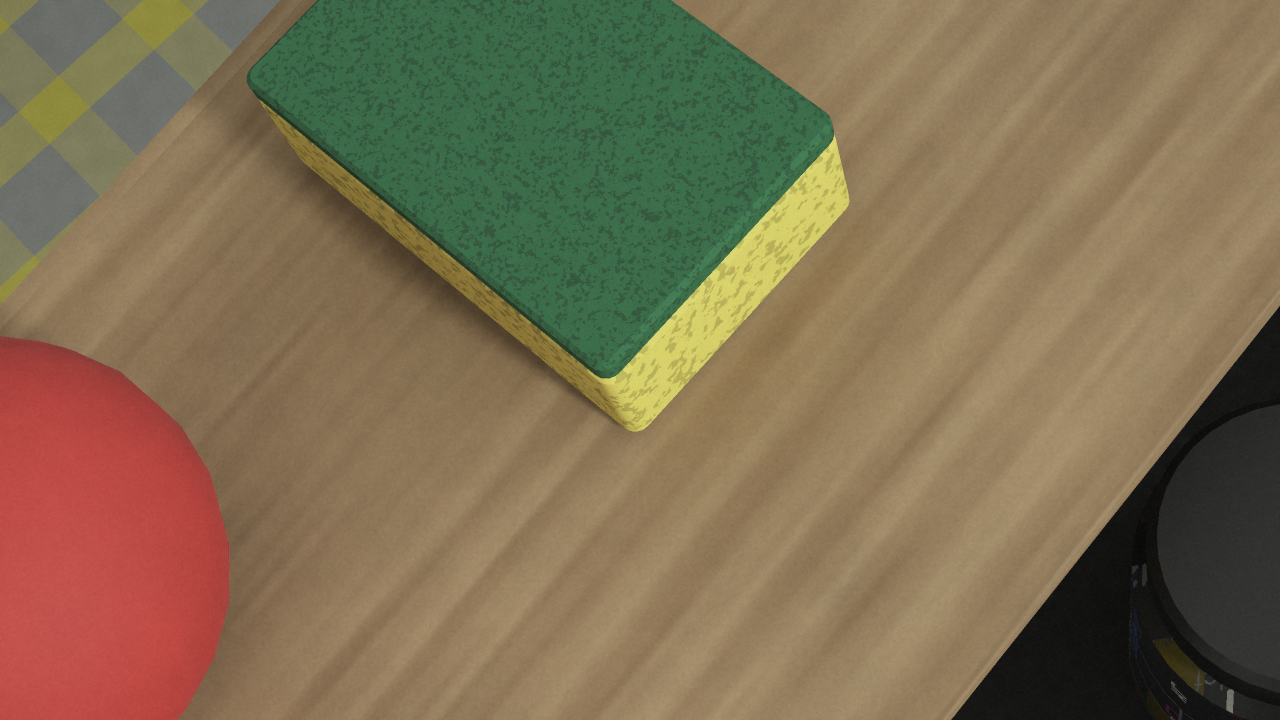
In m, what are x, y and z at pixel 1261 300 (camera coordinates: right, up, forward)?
(0.113, 0.011, 0.426)

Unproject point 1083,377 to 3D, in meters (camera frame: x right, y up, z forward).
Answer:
(0.081, -0.003, 0.427)

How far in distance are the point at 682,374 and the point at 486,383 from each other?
4.0cm

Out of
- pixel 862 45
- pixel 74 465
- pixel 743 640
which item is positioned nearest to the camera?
pixel 74 465

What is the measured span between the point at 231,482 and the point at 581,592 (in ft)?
0.240

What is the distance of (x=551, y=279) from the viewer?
0.415m

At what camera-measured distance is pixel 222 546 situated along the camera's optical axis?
408mm

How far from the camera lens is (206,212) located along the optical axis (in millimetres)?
473

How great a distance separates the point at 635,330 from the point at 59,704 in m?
0.115

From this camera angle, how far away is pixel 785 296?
0.444 meters

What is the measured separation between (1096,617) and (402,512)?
0.200m

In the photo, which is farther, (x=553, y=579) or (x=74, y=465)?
(x=553, y=579)

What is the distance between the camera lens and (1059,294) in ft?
1.423

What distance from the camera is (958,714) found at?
0.561m

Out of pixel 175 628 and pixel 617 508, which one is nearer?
pixel 175 628

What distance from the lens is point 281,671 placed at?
1.425 ft

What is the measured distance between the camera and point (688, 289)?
0.412 metres

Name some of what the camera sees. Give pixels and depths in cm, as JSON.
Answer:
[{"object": "sponge", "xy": [567, 170], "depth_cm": 42.2}]
